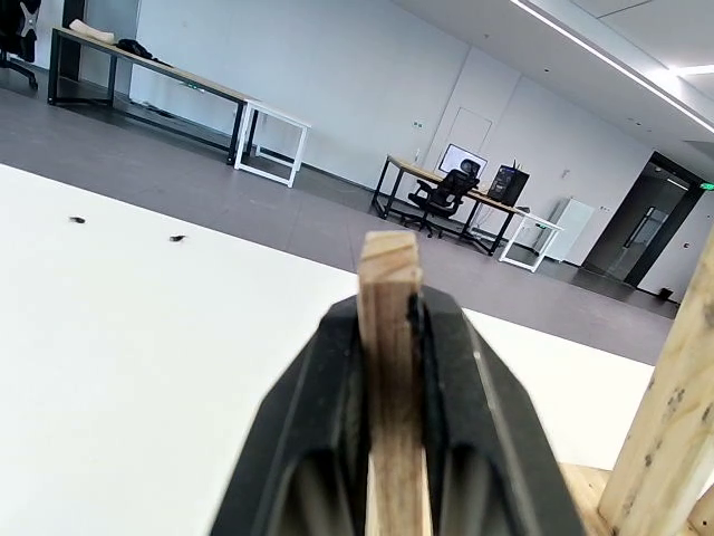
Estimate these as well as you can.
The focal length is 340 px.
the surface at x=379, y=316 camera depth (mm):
70
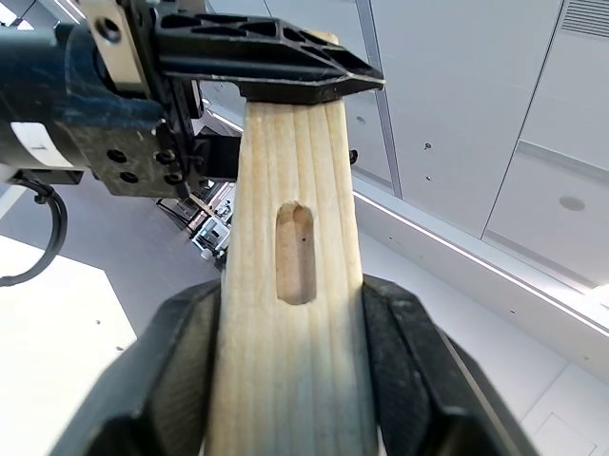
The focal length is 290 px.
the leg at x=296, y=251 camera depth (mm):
94
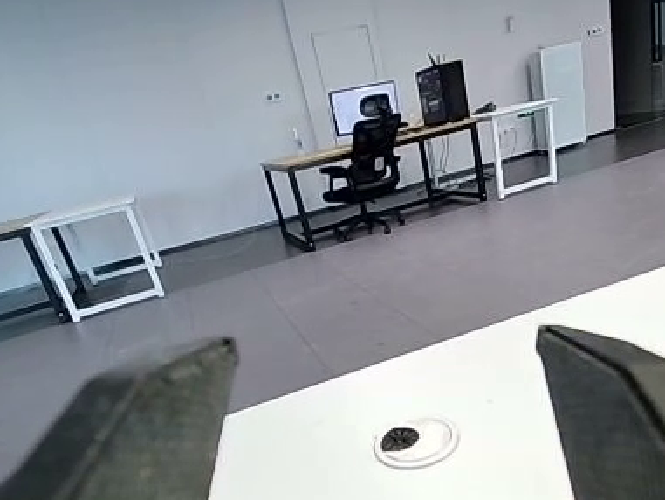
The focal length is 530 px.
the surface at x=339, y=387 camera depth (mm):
448
